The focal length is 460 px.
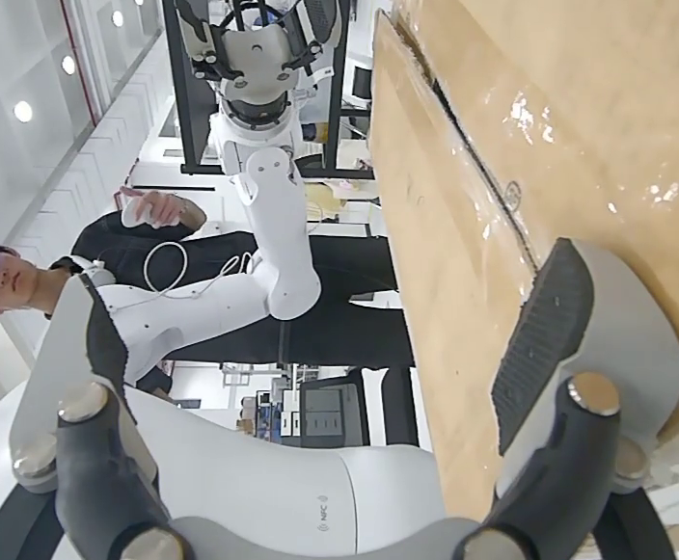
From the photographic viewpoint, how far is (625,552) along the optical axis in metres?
0.075

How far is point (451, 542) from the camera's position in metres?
0.063

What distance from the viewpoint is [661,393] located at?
0.244ft

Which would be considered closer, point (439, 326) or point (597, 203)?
point (597, 203)

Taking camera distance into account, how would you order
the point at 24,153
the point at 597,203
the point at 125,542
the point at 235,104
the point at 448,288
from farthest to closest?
the point at 24,153 > the point at 235,104 > the point at 448,288 > the point at 597,203 > the point at 125,542

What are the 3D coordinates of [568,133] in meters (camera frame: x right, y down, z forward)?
(0.054, -0.033, 0.105)

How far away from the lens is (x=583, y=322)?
79mm

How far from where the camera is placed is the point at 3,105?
457.2cm

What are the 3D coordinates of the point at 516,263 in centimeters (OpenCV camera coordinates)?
(5.2, -0.3, 13.9)

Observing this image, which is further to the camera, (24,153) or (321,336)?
(24,153)

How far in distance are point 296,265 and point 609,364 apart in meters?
0.582

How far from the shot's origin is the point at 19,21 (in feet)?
15.264

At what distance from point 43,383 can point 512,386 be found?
86mm

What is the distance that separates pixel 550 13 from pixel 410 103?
14.1 cm

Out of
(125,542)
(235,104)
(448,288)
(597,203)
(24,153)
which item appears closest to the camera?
(125,542)

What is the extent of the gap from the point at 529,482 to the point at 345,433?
1708mm

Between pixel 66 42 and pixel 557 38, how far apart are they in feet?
21.887

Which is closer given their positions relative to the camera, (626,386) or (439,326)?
(626,386)

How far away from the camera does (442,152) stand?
19.8 cm

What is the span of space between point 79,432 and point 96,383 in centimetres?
1.1

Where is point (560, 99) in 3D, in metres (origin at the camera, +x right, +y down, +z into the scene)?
(0.054, -0.043, 0.108)

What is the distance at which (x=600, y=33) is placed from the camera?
9.2 cm

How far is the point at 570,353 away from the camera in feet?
0.257
